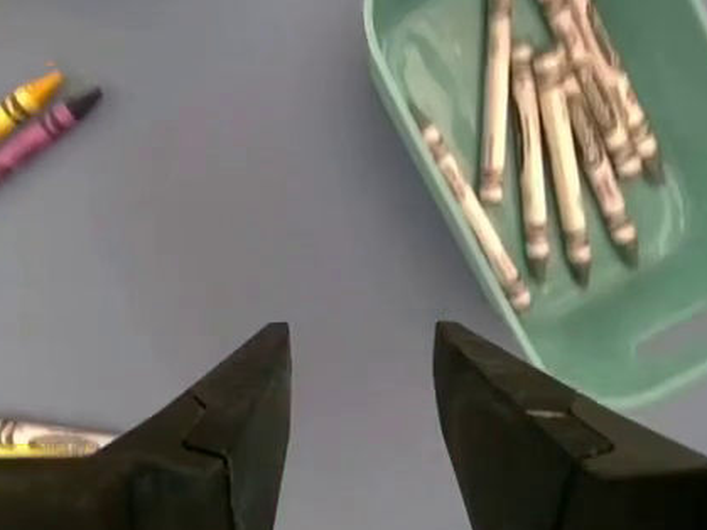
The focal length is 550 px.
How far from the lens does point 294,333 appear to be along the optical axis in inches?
8.62

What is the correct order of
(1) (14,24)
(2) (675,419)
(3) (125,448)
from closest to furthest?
(3) (125,448), (1) (14,24), (2) (675,419)

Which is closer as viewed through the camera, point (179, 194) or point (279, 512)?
point (179, 194)

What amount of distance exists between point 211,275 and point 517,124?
0.423ft

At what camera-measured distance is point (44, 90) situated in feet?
0.62

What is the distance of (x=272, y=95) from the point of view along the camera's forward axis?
205 mm

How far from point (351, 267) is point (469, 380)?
0.13m

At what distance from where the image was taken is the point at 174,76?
0.657 feet

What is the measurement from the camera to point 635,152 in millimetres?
214

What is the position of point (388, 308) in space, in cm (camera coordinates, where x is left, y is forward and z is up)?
(-1.4, 22.1, -1.7)

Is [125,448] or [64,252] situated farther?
[64,252]

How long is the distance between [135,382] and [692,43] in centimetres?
23.1

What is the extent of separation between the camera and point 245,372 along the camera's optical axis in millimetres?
81

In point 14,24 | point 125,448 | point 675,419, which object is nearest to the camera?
point 125,448

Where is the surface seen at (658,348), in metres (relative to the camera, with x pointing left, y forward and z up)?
(-0.100, 0.189, -0.027)

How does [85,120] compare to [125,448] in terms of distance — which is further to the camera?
[85,120]

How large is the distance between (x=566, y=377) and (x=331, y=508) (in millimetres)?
113

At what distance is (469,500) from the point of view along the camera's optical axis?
91mm

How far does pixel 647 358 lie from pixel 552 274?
4.8 cm

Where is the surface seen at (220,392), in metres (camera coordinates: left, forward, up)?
(0.018, 0.074, -0.017)

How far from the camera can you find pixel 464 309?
0.23 metres

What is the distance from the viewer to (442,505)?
0.23 m
